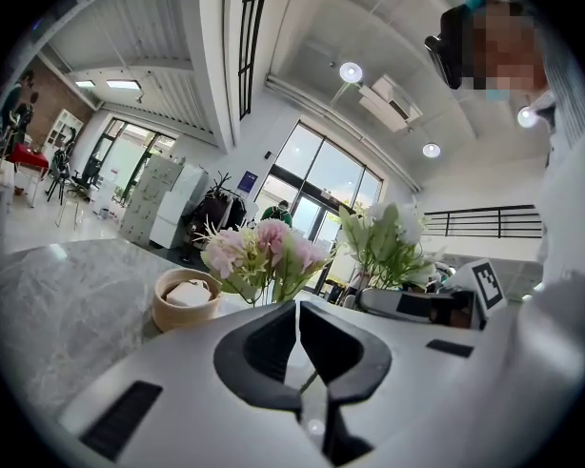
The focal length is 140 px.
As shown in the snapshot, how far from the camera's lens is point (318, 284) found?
375.8cm

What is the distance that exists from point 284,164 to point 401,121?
3.508 meters

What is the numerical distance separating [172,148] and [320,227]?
13.772 feet

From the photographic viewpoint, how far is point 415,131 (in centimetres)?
281.8

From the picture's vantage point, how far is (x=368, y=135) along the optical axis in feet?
11.064

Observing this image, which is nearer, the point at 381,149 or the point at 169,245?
the point at 169,245

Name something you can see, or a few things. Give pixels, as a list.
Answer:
- pink flowers (262, 254)

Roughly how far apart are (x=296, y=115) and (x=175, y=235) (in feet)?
13.698

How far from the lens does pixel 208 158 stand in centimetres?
276.4

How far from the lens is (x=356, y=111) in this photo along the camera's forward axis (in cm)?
326.1

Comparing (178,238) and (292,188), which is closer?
(178,238)

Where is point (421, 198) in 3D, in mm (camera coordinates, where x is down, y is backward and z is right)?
(-1183, -3800, 4373)

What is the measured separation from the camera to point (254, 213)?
3.071m

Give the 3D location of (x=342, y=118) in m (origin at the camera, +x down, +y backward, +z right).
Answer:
(-3.179, -3.185, 1.359)

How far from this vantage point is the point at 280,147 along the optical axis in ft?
10.694

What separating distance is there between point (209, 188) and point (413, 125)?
223.19 inches

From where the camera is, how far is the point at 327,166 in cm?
377.1
